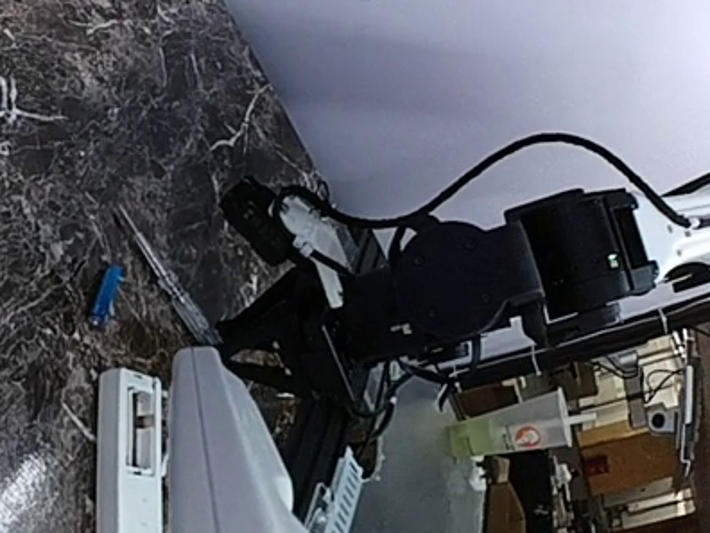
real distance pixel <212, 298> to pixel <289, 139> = 29cm
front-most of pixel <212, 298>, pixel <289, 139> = pixel <212, 298>
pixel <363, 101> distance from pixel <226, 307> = 39cm
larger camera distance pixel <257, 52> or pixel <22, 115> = pixel <257, 52>
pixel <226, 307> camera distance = 48cm
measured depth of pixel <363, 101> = 76cm
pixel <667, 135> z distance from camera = 71cm
